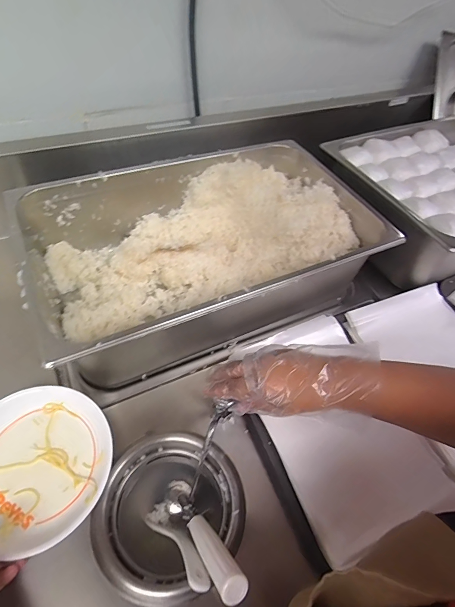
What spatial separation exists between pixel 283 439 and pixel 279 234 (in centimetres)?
33.0

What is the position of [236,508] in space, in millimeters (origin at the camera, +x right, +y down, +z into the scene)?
(10, 233, 388)

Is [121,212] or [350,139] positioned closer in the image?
[121,212]

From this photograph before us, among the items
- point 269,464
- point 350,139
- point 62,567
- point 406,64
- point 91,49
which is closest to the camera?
point 269,464

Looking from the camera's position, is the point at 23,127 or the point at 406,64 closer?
the point at 23,127

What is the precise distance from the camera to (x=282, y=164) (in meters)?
0.695

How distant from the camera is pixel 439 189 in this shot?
63.5 cm

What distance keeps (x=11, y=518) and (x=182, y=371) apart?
0.260 meters

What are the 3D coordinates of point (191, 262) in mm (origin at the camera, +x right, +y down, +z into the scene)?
(-61, -69, 585)

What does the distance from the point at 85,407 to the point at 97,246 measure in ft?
1.094

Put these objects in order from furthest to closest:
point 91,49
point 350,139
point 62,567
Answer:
point 350,139 > point 91,49 > point 62,567

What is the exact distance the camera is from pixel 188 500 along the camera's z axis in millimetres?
442

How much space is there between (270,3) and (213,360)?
2.195 ft

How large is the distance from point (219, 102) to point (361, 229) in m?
0.408

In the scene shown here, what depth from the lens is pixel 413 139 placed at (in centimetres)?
72.3

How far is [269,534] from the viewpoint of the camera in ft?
1.456

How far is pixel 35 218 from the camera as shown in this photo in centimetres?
52.6

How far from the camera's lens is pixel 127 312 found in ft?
1.815

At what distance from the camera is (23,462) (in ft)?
1.303

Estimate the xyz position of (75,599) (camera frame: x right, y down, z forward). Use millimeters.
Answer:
(-229, 446, 510)

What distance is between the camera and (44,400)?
429 millimetres

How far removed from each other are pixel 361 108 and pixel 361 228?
0.401 metres

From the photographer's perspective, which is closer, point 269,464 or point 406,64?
point 269,464
